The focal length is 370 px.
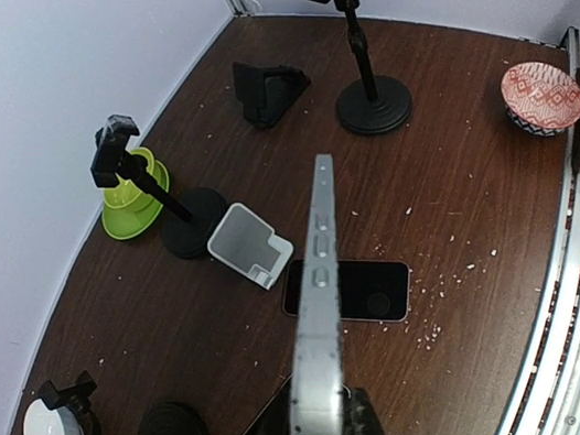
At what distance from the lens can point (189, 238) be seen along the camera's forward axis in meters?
0.518

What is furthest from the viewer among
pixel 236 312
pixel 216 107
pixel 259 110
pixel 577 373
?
pixel 216 107

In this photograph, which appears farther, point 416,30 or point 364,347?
point 416,30

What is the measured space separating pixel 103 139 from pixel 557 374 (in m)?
0.525

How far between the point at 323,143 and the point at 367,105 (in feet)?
0.281

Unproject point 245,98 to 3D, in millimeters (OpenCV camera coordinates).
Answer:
(-71, -185, 558)

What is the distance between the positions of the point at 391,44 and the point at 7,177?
686mm

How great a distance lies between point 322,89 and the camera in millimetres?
576

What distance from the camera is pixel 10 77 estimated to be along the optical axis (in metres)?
0.448

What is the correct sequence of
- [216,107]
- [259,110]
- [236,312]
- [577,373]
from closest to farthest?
[577,373] → [236,312] → [259,110] → [216,107]

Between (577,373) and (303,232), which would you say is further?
(303,232)

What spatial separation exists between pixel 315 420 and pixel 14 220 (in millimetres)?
660

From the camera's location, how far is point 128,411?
45.6 cm

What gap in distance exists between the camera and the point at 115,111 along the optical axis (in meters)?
0.639

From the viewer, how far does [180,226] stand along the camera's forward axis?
0.533 m

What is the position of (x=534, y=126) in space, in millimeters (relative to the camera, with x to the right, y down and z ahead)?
(295, -112, 374)

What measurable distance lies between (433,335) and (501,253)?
123 millimetres

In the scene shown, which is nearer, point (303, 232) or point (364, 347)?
point (364, 347)

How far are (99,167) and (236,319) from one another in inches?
9.78

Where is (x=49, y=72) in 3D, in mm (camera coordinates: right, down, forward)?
(-408, -239, 502)

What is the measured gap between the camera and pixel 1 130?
0.463 m

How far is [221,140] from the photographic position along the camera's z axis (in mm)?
603

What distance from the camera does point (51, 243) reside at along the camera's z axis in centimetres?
59.1
